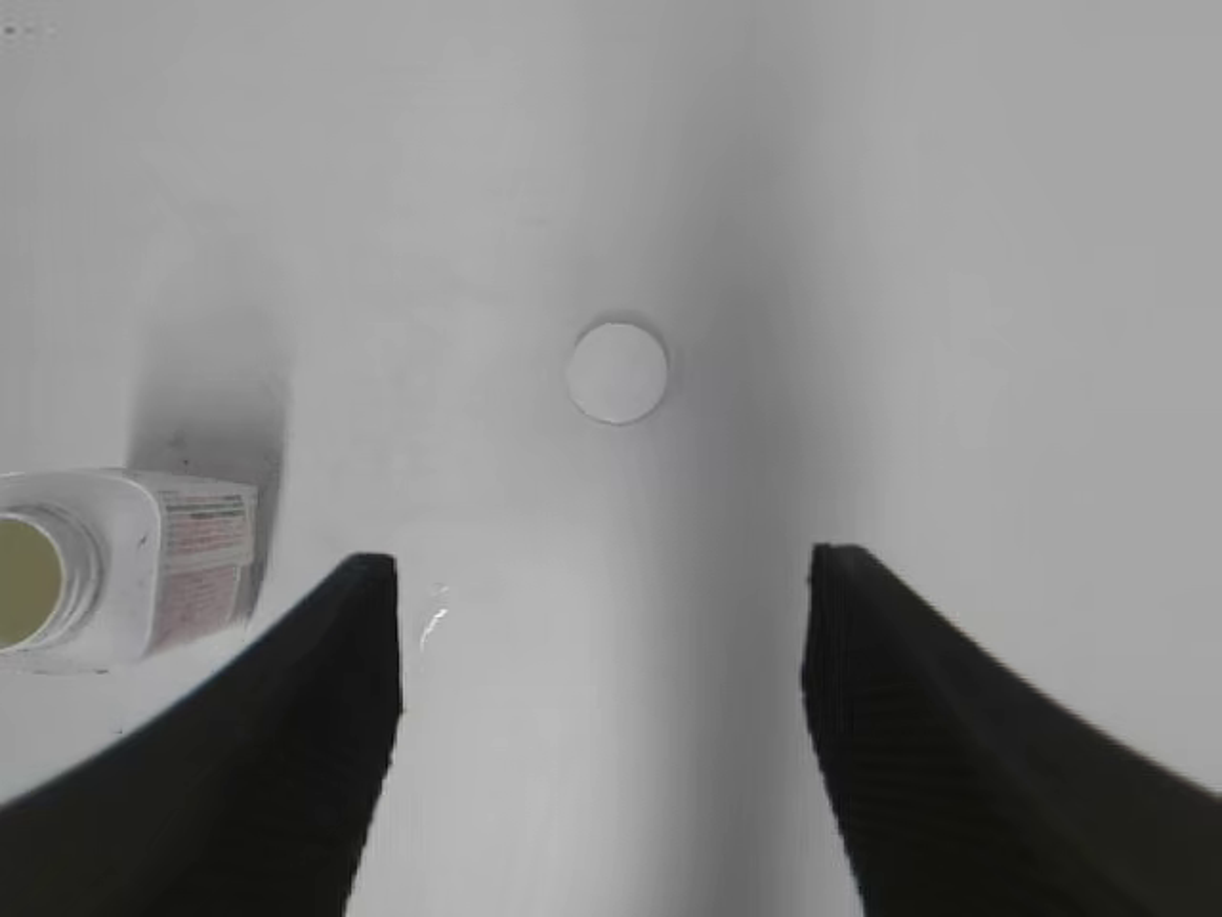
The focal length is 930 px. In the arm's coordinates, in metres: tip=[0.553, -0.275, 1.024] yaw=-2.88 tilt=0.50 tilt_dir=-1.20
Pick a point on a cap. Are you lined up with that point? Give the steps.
Cap: at (621, 373)
Where the gripper would land: (630, 531)
Gap right in the image ≈ -0.003 m
Gap up in the image ≈ 0.061 m
Image right, in the arm's axes = (cos(yaw), sin(yaw)) = (cos(-2.88), sin(-2.88)) = (-0.966, -0.259)
Image up, in the arm's axes = (-sin(yaw), cos(yaw)) = (0.259, -0.966)
Move = gap right × image right + gap up × image up = -0.003 × (-0.966, -0.259) + 0.061 × (0.259, -0.966) = (0.019, -0.058) m
Target = tip + move = (0.553, -0.275) + (0.019, -0.058) = (0.572, -0.333) m
Distance to move = √(0.019² + (-0.058)²) = 0.061 m
Lined up (within 0.02 m)? 0.061 ≥ 0.02, so no
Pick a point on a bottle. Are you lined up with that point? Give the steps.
Bottle: at (134, 570)
Where the gripper would land: (630, 531)
Gap right in the image ≈ -0.138 m
Gap up in the image ≈ -0.005 m
Image right, in the arm's axes = (cos(yaw), sin(yaw)) = (cos(-2.88), sin(-2.88)) = (-0.966, -0.259)
Image up, in the arm's axes = (-sin(yaw), cos(yaw)) = (0.259, -0.966)
Move = gap right × image right + gap up × image up = -0.138 × (-0.966, -0.259) + (-0.005) × (0.259, -0.966) = (0.132, 0.041) m
Target = tip + move = (0.553, -0.275) + (0.132, 0.041) = (0.685, -0.234) m
Distance to move = √(0.132² + 0.041²) = 0.138 m
Lined up (within 0.02 m)? 0.138 ≥ 0.02, so no
